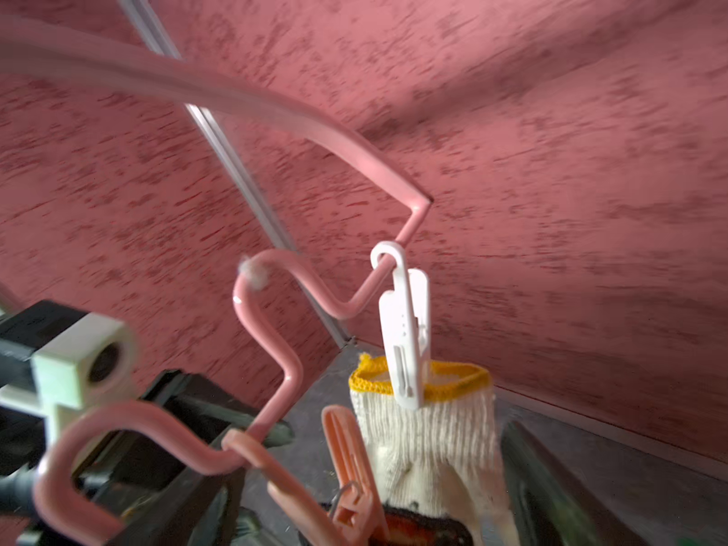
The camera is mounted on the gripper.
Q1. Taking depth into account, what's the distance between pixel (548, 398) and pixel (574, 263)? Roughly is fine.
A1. 0.27 meters

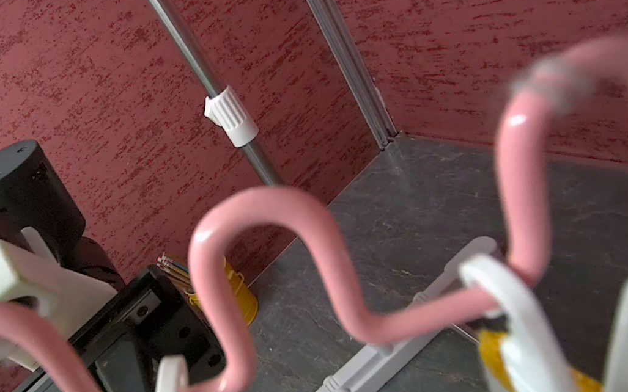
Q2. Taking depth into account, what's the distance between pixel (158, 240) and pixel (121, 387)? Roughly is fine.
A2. 0.64 meters

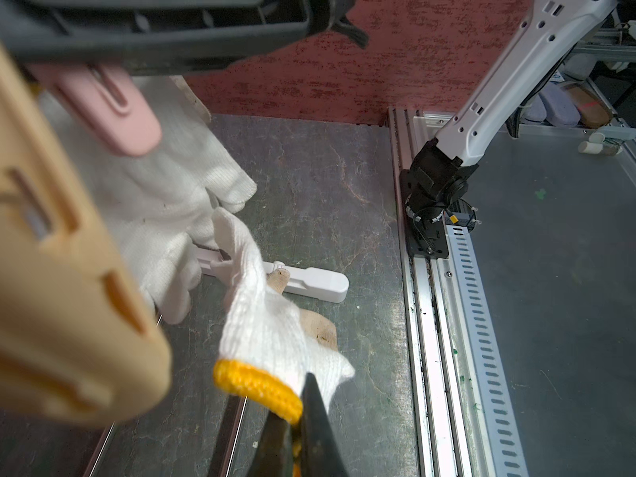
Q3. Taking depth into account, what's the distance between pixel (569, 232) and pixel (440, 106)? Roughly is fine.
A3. 0.39 meters

